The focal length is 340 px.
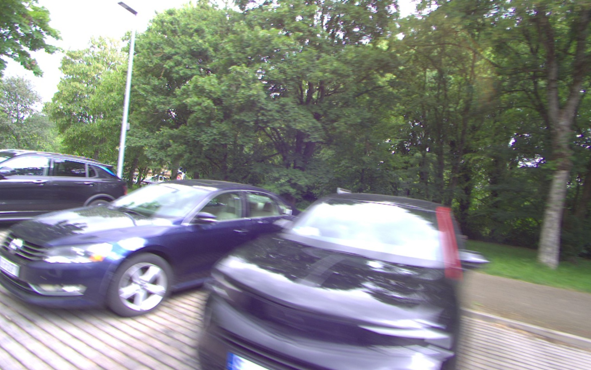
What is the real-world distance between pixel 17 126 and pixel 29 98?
269cm

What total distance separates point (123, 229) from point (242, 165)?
1615 centimetres

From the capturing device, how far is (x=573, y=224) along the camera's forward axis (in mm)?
14506

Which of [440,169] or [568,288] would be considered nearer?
[568,288]

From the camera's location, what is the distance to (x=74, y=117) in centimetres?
3611

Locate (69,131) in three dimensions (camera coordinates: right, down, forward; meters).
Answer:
(-23.34, -5.33, 35.47)

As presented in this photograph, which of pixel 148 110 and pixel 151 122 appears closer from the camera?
pixel 148 110

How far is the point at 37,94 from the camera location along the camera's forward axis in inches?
1179

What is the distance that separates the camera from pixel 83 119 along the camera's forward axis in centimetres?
4237

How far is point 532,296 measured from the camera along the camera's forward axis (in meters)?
6.01

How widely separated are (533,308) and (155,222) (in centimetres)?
571

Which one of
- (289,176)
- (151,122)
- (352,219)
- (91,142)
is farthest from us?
(91,142)

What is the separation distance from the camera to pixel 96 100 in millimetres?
31465

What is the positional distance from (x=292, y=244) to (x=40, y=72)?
12.7m

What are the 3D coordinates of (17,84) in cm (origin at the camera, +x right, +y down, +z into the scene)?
(-2367, -821, 2947)

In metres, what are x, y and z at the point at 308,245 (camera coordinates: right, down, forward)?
(0.11, 0.51, 2.96)

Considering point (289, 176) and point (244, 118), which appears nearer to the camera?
point (244, 118)

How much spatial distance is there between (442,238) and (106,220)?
133 inches

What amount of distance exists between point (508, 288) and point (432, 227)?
402 cm

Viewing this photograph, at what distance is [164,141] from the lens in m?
17.5

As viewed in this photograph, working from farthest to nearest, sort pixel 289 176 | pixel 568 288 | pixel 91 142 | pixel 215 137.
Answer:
pixel 91 142
pixel 289 176
pixel 215 137
pixel 568 288

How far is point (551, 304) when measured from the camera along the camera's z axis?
5.64m

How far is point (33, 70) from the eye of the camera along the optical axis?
11368 millimetres
